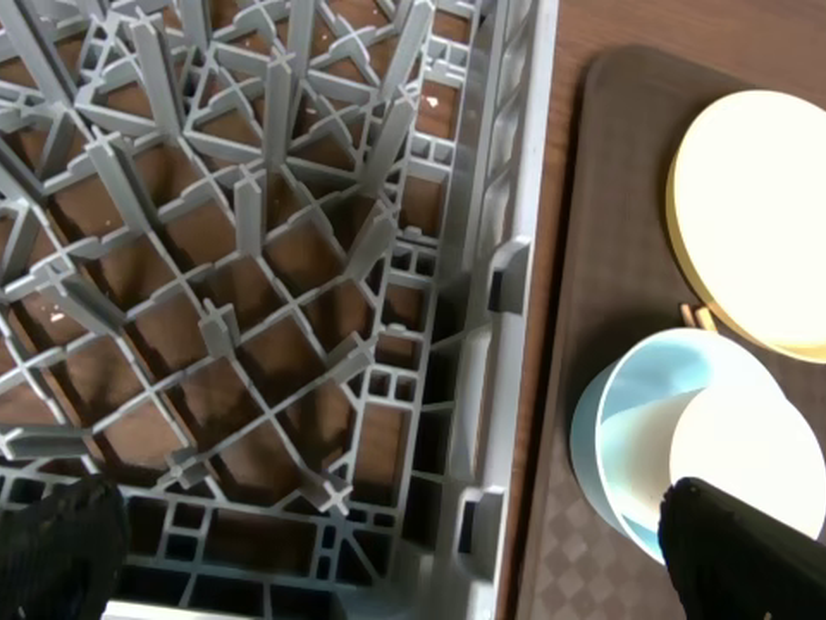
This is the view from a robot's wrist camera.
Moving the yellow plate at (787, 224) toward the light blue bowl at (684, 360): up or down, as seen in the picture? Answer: down
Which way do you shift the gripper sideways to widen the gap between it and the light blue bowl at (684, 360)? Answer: left
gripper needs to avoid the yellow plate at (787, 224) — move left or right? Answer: left
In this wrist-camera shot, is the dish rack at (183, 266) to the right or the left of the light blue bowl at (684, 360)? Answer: left
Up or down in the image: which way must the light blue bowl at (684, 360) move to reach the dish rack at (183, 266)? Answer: up
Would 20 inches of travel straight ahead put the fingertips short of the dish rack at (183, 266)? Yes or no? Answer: no
